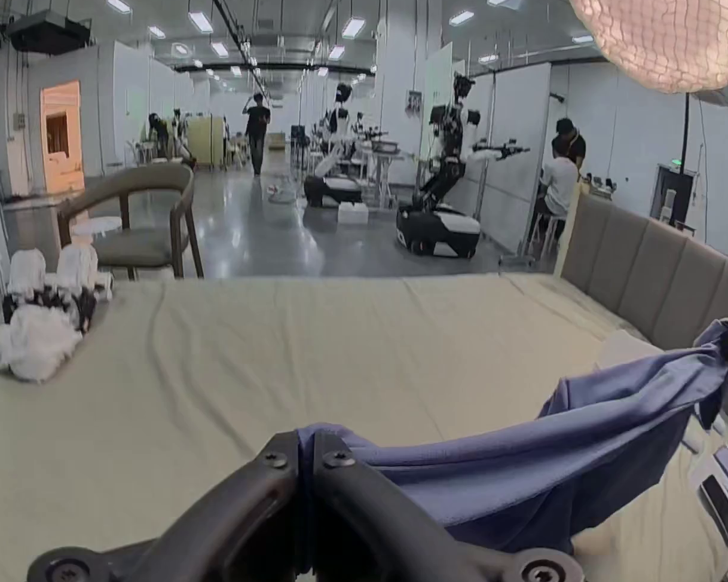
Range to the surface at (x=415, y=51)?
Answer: I'd say 16.4 ft.
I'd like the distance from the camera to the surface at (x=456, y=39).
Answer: About 20.5 ft.
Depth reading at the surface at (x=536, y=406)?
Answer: It's roughly 2.0 ft from the lens.
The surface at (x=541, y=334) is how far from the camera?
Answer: Close to 2.8 ft.
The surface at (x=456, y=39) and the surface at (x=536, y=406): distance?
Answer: Around 27.5 ft.
